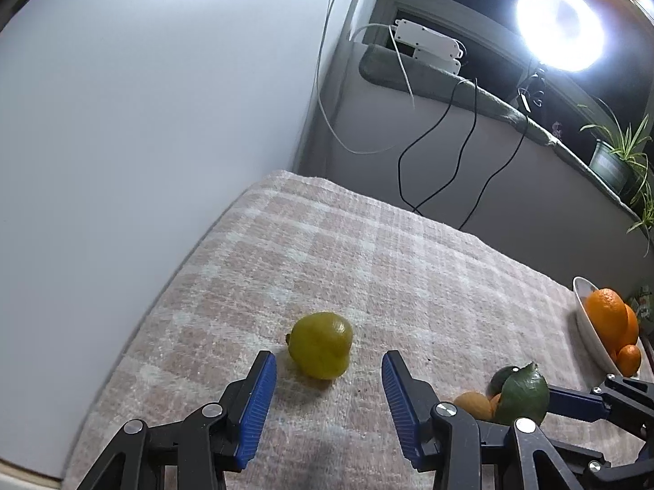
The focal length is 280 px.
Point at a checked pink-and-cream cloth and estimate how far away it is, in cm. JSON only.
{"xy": [380, 266], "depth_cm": 21.6}
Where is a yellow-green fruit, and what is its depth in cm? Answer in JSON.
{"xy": [320, 346], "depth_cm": 12.9}
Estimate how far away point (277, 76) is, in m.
0.221
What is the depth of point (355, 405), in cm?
13.5
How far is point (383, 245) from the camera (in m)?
0.236
